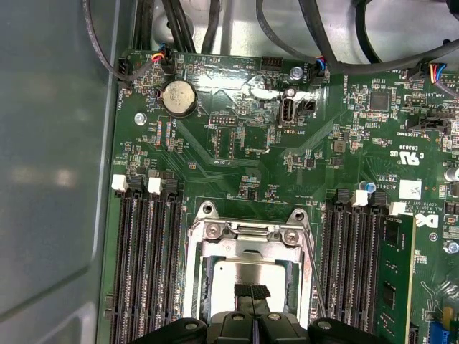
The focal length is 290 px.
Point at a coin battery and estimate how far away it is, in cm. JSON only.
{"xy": [178, 97], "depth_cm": 17.1}
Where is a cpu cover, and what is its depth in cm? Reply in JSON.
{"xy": [247, 248], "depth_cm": 16.7}
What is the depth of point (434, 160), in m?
0.172
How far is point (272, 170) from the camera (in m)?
0.174
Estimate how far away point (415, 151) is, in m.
0.172
